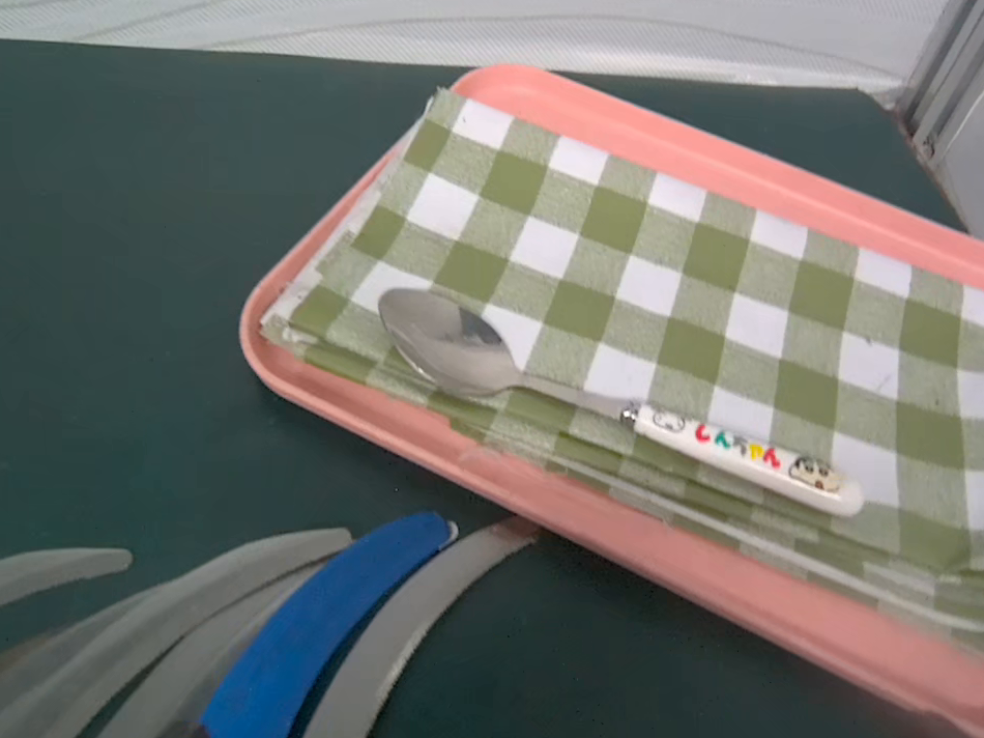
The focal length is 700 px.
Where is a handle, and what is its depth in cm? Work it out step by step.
Position in the image: (785, 473)
Endpoints: (635, 412), (862, 502)
Size in the image = sqrt((862 - 635)^2 + (502 - 412)^2) = 244 px
True size ≈ 8.4 cm
Depth = focal length * true size / size in the image = 700 * 8.4 / 244 = 24.1 cm
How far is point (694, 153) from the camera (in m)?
0.356
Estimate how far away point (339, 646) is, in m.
0.213
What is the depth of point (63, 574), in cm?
21.5
